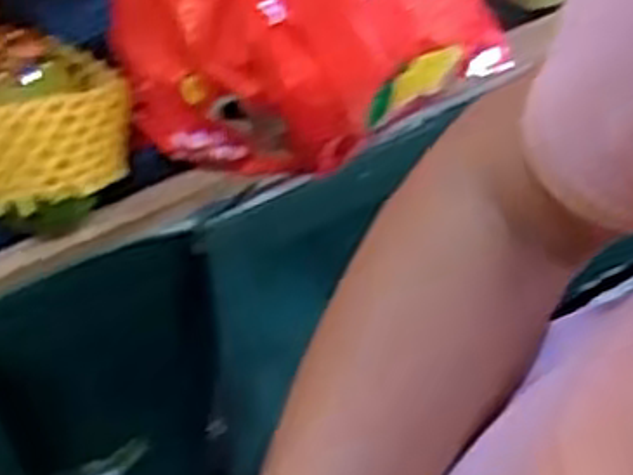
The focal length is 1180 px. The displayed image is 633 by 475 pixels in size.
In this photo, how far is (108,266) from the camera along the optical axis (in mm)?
699

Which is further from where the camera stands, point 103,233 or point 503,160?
point 103,233

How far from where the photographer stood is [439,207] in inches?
18.70

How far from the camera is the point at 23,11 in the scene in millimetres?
731

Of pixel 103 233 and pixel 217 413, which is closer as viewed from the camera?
pixel 103 233

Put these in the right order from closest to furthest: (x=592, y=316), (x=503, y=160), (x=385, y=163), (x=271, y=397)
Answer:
(x=503, y=160)
(x=592, y=316)
(x=385, y=163)
(x=271, y=397)

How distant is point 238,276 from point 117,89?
0.20 m

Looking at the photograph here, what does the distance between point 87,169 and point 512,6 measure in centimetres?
30.7

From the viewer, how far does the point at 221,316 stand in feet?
2.78

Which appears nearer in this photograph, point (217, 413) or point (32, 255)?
point (32, 255)

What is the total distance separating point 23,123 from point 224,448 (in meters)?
0.57

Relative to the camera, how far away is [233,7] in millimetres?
587

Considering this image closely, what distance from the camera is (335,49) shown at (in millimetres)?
605

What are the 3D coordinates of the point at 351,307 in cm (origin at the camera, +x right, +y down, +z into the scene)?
(1.4, 2.9, 49.5)

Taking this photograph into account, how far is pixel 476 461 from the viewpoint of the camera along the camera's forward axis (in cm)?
49.5

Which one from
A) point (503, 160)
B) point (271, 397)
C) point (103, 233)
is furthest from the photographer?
point (271, 397)

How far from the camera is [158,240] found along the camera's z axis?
2.314ft

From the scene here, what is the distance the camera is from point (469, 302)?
47.2 cm

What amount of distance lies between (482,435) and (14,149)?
10.99 inches

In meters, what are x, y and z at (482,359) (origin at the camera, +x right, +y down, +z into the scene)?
(0.066, 0.048, 0.482)

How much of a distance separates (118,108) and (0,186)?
3.08 inches

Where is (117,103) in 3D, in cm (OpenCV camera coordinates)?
(-11.0, -7.4, 64.4)

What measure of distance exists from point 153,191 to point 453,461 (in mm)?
272
